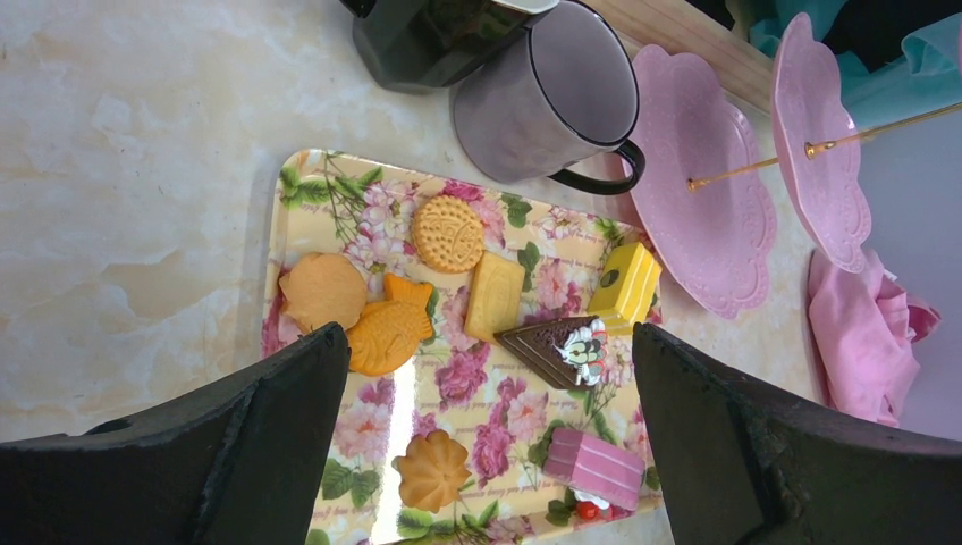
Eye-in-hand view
Estimate the offset from the camera to the pink cake slice in centimeters, expressed along x forward, y right, z down.
Answer: [30.5, 6.2, 12.0]
